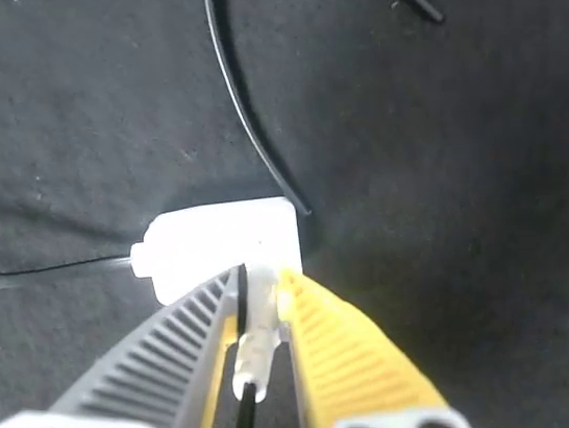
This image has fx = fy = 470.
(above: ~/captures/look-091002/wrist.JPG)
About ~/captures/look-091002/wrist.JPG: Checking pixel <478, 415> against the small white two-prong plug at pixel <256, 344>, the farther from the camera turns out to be pixel <478, 415>.
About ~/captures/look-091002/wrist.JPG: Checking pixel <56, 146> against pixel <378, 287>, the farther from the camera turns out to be pixel <378, 287>.
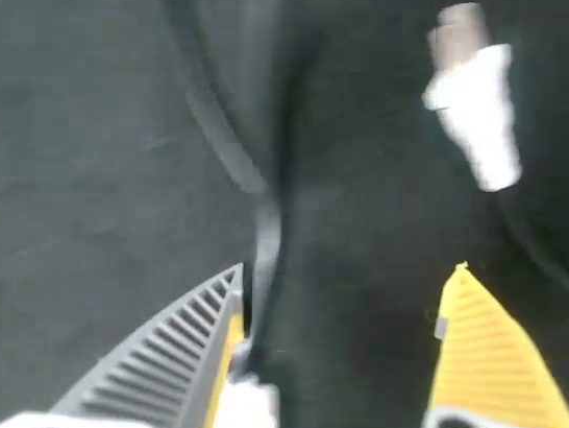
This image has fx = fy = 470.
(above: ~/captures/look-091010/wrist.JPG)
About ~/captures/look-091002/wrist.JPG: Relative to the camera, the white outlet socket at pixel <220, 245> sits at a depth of 5.9 inches.
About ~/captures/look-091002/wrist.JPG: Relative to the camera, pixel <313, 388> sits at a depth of 3.5 inches.
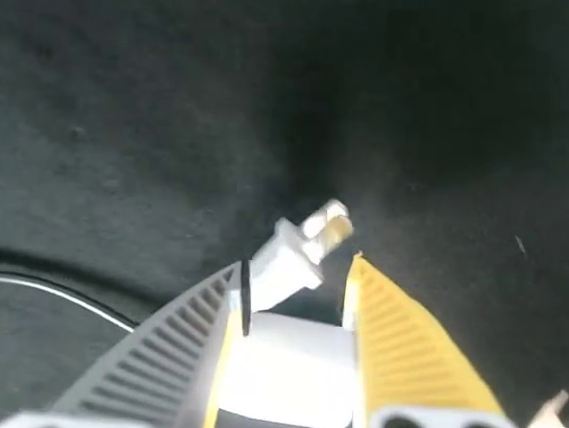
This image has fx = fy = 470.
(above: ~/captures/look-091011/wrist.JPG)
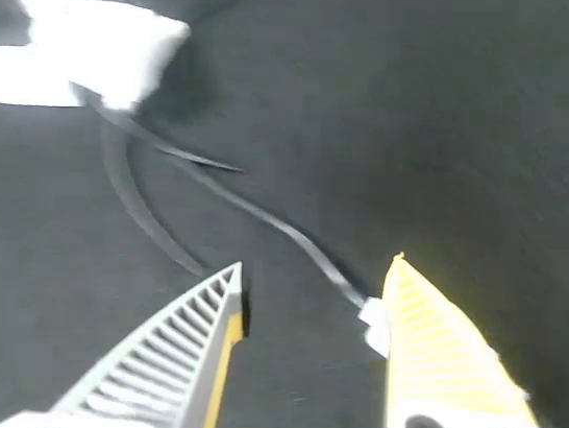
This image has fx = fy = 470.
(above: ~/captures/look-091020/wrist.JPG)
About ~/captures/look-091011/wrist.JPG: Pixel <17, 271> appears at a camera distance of 5.7 inches.
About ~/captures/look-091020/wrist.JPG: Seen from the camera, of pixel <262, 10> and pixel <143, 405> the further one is pixel <262, 10>.
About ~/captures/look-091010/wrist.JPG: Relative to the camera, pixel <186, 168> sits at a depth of 5.7 inches.
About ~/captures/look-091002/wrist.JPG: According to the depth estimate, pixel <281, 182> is 6.1 inches from the camera.
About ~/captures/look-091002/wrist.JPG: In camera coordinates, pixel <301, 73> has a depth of 5.5 inches.
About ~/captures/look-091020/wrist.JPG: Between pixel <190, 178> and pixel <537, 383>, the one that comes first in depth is pixel <537, 383>.
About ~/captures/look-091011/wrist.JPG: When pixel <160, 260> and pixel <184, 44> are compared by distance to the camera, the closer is pixel <184, 44>.
